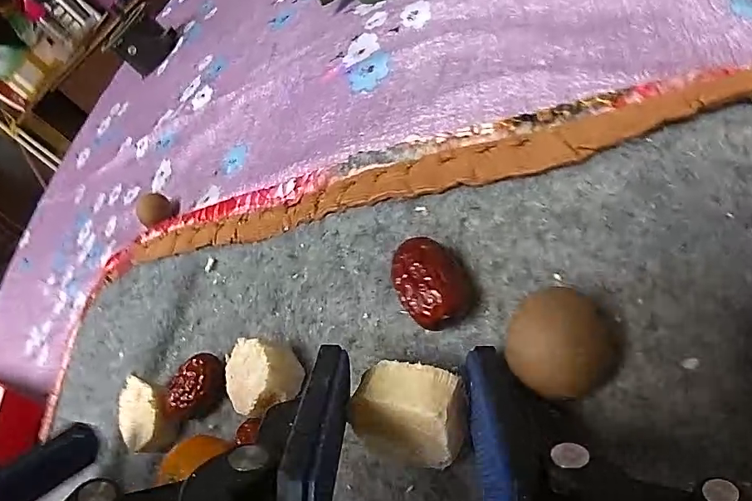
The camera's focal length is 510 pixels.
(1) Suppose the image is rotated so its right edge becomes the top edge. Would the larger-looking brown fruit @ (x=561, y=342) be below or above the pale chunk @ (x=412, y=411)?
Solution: above
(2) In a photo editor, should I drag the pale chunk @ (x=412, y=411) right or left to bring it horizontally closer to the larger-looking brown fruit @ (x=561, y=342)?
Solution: right
